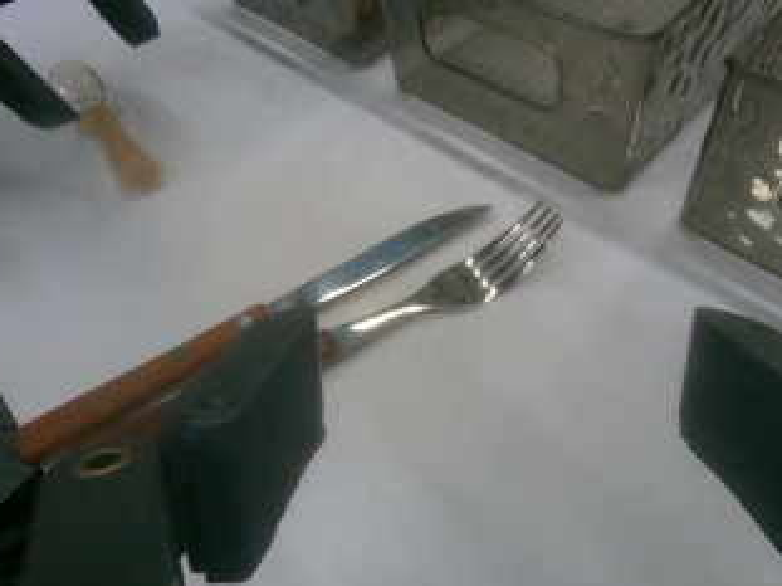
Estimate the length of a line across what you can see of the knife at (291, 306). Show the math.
Actual span ≈ 20.2 cm
Edges: (17, 451), (480, 207)
Apparent span = √((480 - 17)² + (451 - 207)²) = 523 px
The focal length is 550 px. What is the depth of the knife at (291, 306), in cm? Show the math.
Depth = focal length · actual span / apparent span = 550 · 20.2 / 523 = 21.2 cm
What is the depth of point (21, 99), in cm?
24.1
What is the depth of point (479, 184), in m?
0.27
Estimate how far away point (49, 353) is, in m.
0.23
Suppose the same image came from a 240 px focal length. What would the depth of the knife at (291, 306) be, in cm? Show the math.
Depth = focal length · actual span / apparent span = 240 · 20.2 / 523 = 9.3 cm
